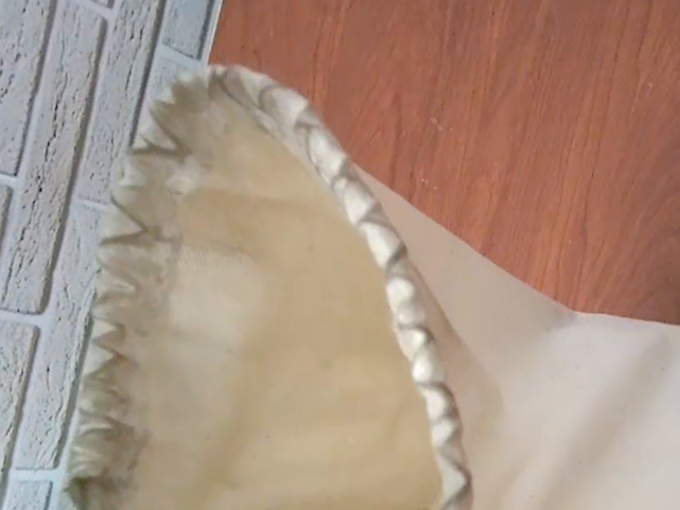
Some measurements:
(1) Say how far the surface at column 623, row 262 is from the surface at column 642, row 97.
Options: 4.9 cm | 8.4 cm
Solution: 8.4 cm
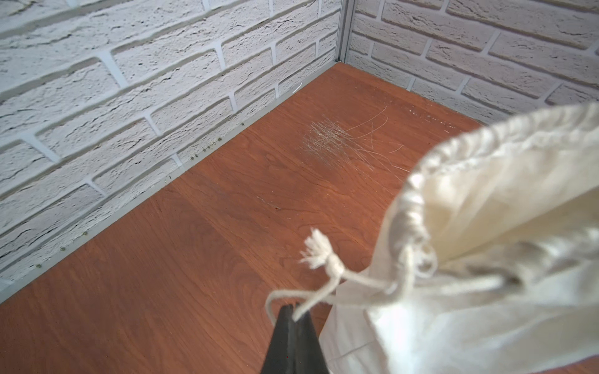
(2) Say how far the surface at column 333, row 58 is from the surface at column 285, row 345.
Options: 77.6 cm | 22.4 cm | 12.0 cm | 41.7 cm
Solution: 77.6 cm
